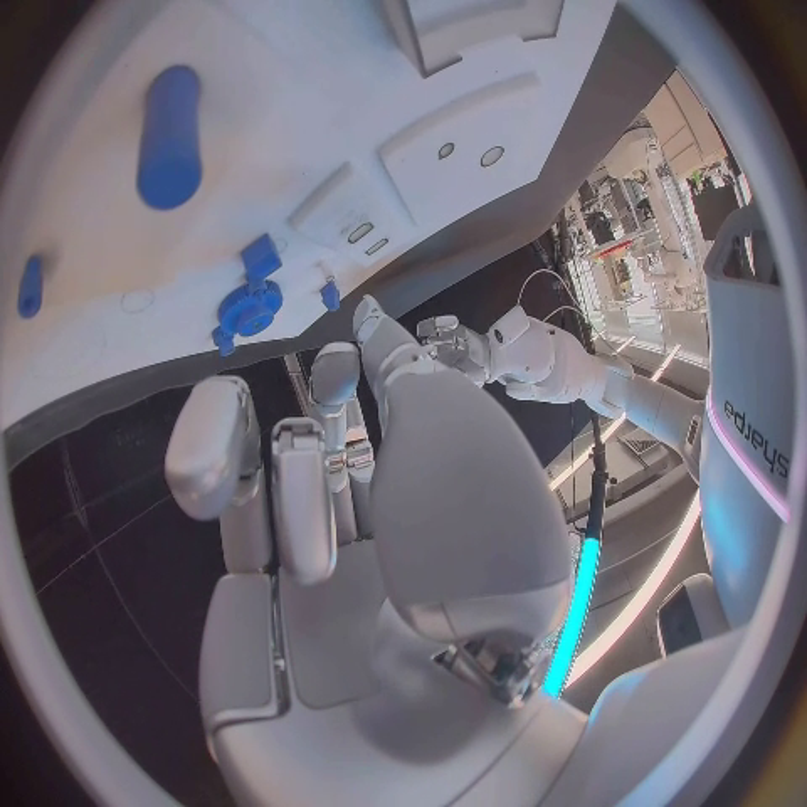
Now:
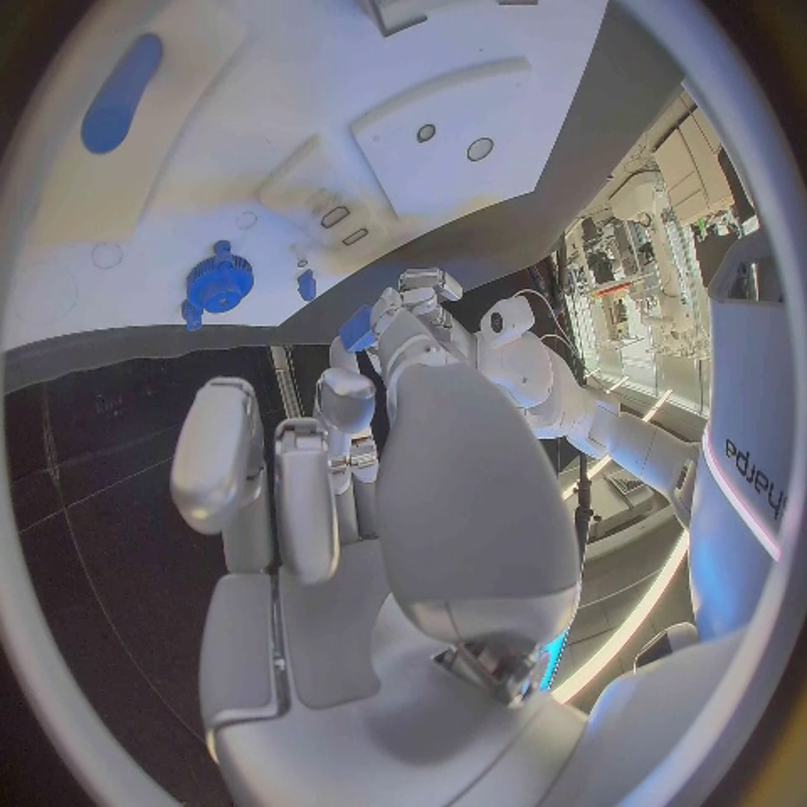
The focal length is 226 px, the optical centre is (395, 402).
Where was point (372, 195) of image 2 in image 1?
[394, 209]
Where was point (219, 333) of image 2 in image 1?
[244, 352]
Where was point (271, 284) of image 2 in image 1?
[297, 301]
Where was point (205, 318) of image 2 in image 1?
[237, 341]
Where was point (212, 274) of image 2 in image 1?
[246, 301]
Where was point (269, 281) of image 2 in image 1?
[296, 298]
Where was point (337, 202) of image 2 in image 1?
[363, 220]
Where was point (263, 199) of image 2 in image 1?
[296, 226]
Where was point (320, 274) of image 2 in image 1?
[342, 284]
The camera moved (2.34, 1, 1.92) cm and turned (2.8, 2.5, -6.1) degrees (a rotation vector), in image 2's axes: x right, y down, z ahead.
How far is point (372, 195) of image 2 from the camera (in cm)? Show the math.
Match in image 1: (394, 209)
Lens distortion: too large to triangulate
Estimated depth ≈ 15.0 cm
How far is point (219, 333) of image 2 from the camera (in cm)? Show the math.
Match in image 1: (244, 352)
Lens distortion: too large to triangulate
Estimated depth ≈ 24.1 cm
